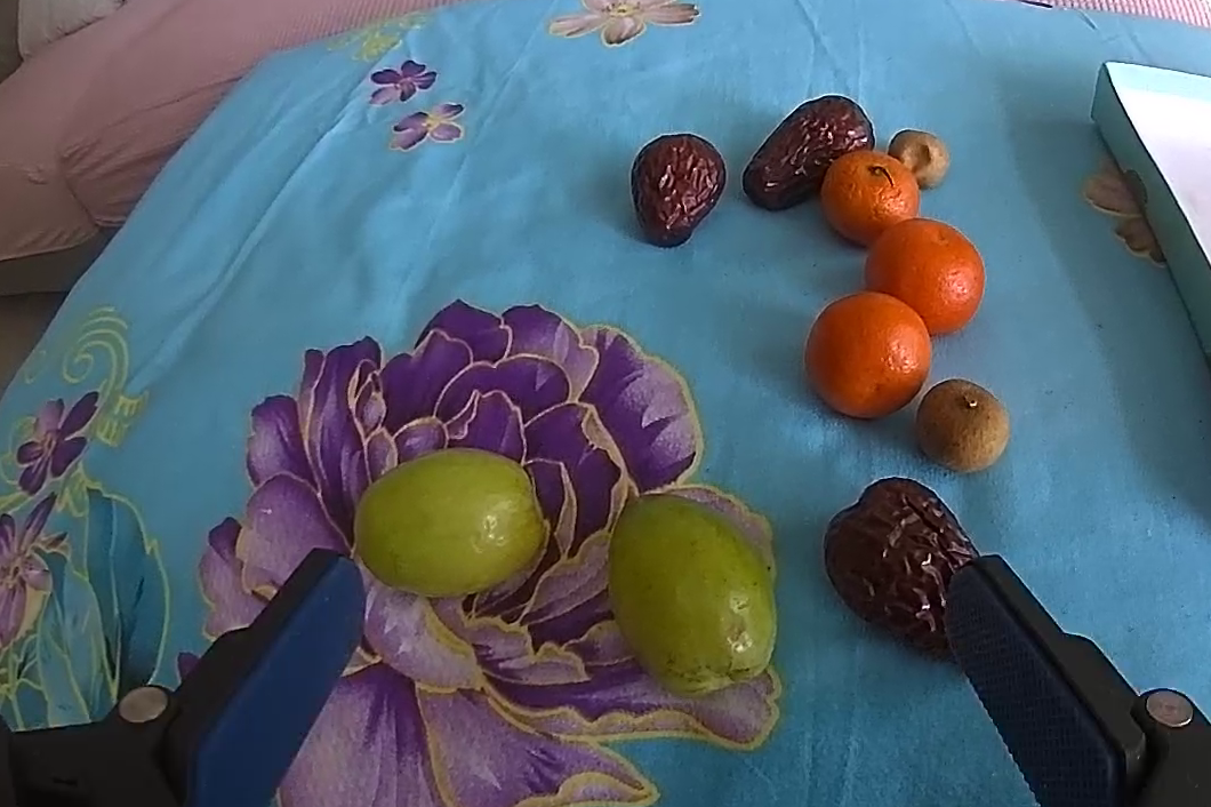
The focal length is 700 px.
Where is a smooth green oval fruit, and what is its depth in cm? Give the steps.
Position in the image: (450, 521)
Edge pixels: (423, 456), (469, 594)
Apparent span = sqrt((469 - 423)**2 + (594 - 456)**2) = 145 px
Physical span ~ 3.7 cm
Distance = focal length * physical span / apparent span = 700 * 3.7 / 145 = 17.9 cm
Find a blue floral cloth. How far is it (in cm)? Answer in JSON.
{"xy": [393, 253], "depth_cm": 27.2}
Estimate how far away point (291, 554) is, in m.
0.189
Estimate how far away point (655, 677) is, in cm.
14.8
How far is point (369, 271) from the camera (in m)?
0.267
